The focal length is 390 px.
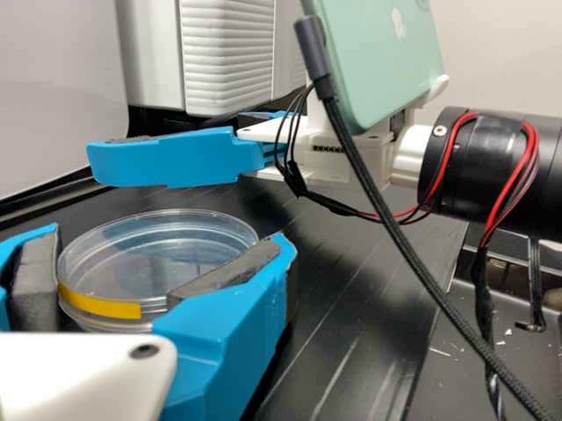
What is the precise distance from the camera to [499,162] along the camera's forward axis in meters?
0.177

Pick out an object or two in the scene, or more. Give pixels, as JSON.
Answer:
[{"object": "dark screw", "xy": [145, 352]}, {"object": "braided black cable", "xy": [384, 208]}]

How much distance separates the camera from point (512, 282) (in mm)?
455
